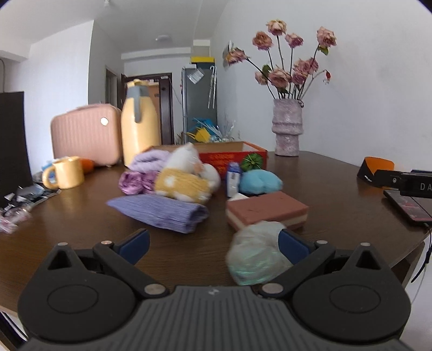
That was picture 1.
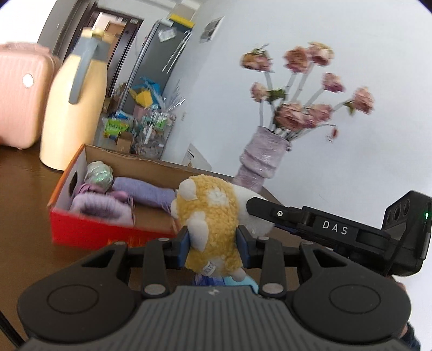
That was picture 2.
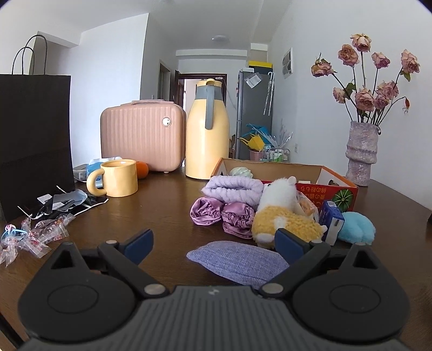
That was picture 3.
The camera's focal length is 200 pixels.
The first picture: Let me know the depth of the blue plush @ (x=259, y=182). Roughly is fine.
388 mm
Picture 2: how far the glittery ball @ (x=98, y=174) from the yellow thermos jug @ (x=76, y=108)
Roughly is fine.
145 mm
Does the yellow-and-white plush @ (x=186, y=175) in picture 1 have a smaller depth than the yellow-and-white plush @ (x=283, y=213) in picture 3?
nope
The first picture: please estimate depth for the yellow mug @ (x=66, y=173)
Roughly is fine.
462 mm
